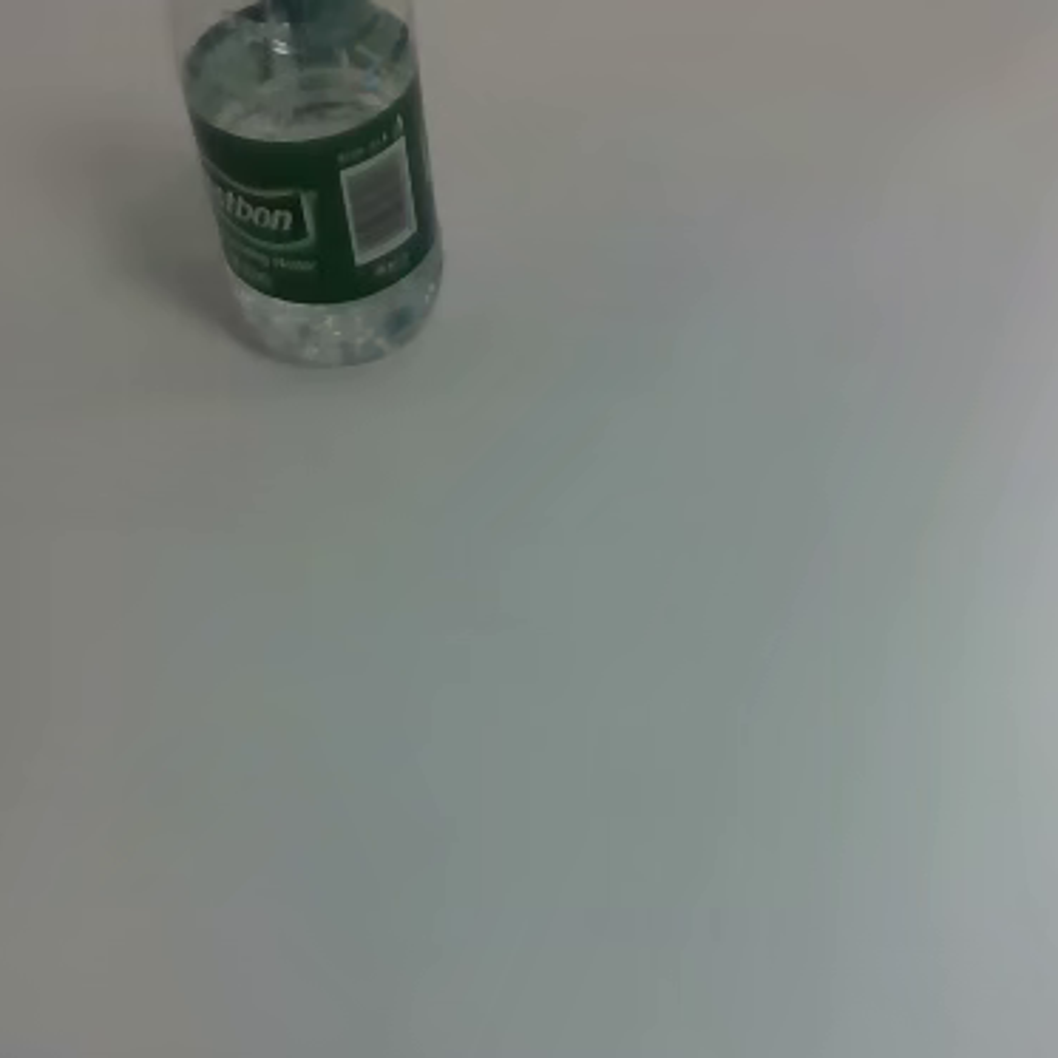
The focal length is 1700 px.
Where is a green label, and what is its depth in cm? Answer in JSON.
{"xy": [310, 211], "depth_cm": 44.7}
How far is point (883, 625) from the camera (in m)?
0.429
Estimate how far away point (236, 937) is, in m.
0.373
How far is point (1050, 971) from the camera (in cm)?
37.2
